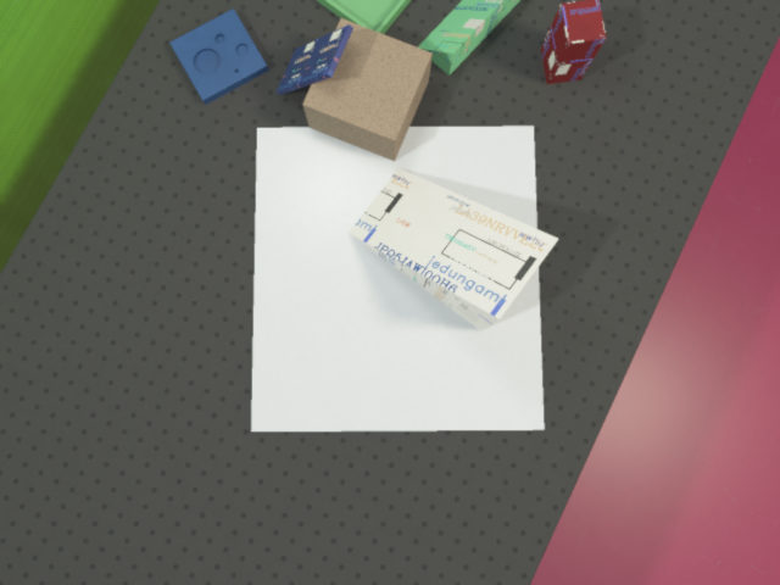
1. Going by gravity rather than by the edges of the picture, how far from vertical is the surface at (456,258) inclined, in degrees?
About 54 deg.
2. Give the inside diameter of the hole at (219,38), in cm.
About 1 centimetre.
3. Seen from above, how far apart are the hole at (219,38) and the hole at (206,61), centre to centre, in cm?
About 3 centimetres.
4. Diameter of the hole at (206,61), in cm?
About 3 centimetres.
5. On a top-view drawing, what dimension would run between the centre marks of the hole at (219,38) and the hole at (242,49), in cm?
About 3 centimetres.
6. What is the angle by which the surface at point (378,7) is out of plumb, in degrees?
About 90 deg.
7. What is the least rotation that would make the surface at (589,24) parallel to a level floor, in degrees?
About 0 deg.
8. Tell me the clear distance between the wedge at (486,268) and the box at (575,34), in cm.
About 17 centimetres.
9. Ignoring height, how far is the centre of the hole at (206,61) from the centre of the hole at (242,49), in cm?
About 4 centimetres.
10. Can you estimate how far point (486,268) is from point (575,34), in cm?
About 25 centimetres.
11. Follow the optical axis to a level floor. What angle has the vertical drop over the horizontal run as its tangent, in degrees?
About 82 deg.
